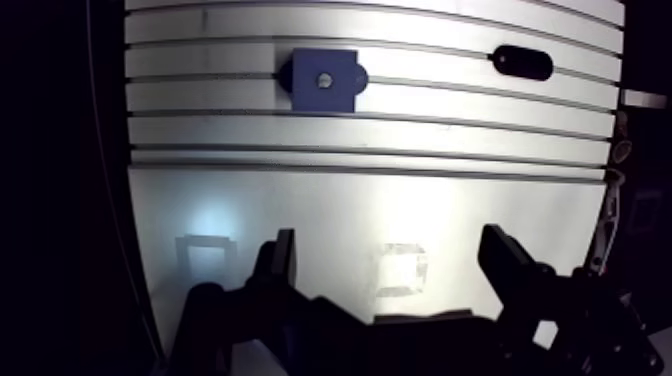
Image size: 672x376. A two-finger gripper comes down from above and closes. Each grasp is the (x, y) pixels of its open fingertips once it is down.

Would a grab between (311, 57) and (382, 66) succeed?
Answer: No

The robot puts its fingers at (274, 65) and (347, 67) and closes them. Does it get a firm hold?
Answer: No

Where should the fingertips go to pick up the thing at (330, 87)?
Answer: [[287, 79], [360, 81]]

